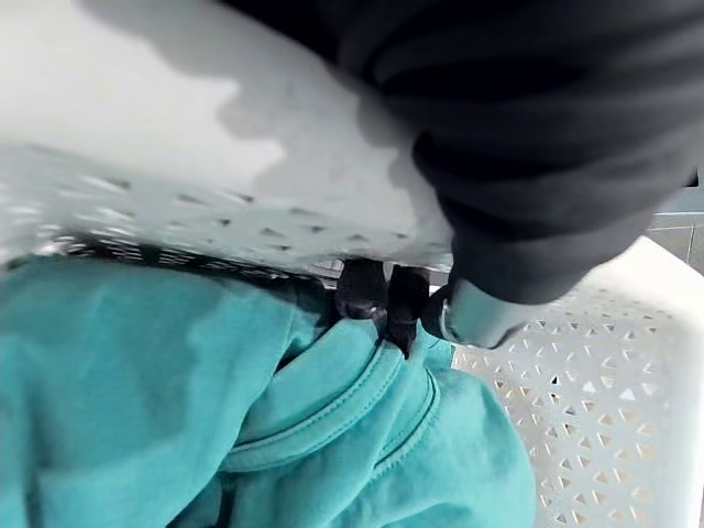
Please tell me the depth of the spot at <560, 209> as seen from the camera. (in millimetres) -> 50 mm
Does the spot at <211, 259> sit beyond the 170 mm mark from the camera? -> Nope
Find the depth of the spot at <649, 473>. (in millimetres) -> 154 mm
Of the spot at <268, 197> and the spot at <290, 332>, which has the smaller depth? -> The spot at <268, 197>
closer to camera: the spot at <135, 473> or the spot at <571, 450>? -> The spot at <135, 473>
